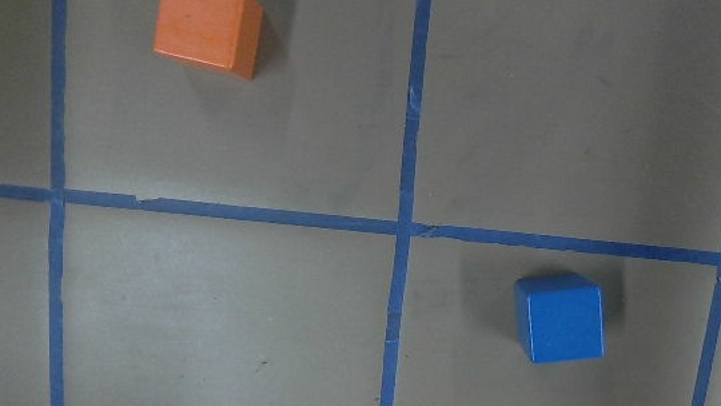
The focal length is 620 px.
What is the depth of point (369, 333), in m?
0.46
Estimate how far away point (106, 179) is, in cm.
43.2
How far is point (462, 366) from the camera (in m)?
0.46
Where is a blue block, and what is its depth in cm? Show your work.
Pixel: (560, 315)
Edge pixels: (518, 322), (601, 314)
Span in the image = sqrt((601 - 518)^2 + (322 - 314)^2) = 83 px
True span ≈ 5.4 cm
Depth = focal length * true span / span in the image = 620 * 5.4 / 83 = 40.3 cm
